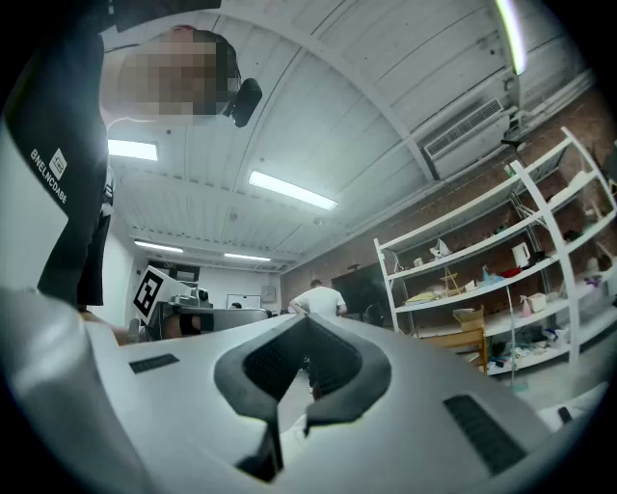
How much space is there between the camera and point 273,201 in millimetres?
2315

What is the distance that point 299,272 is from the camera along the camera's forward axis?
4.662 meters

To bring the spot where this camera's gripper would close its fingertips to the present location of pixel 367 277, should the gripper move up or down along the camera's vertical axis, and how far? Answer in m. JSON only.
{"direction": "down", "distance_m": 0.495}

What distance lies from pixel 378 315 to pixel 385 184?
6.380 feet

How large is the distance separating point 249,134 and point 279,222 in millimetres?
1793

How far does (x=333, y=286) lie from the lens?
2.804 m

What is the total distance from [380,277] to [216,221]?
3.153m

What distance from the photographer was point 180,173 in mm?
1480

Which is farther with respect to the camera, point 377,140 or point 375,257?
point 375,257

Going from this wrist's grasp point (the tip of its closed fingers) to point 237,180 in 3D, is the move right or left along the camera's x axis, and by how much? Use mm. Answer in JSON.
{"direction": "left", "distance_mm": 988}

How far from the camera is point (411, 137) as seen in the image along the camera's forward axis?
1186 mm

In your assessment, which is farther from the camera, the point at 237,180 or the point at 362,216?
the point at 362,216

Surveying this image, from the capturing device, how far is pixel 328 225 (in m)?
2.944

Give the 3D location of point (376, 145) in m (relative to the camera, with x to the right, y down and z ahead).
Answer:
(0.834, -1.213, 1.498)

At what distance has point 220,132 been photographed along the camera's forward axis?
1178 mm

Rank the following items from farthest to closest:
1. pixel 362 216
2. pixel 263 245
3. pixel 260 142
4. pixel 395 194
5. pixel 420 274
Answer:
pixel 263 245 → pixel 362 216 → pixel 395 194 → pixel 420 274 → pixel 260 142

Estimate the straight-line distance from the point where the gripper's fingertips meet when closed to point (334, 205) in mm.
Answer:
1951

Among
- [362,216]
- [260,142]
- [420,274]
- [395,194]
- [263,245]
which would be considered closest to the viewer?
[260,142]

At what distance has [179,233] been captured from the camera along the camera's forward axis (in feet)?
9.191

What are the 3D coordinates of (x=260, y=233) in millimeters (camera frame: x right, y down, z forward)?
(-1103, -246, 3248)

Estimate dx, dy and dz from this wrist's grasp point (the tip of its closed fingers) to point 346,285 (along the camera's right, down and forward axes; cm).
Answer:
(69.3, 69.8, 243.1)

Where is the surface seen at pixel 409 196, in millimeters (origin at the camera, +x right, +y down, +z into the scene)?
(1626, -767, 2023)

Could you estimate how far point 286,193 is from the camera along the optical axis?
1658 millimetres

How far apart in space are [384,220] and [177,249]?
14.164ft

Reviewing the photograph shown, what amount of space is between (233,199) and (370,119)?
2.079 metres

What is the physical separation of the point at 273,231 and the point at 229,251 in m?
1.408

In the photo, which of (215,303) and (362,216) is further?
(215,303)
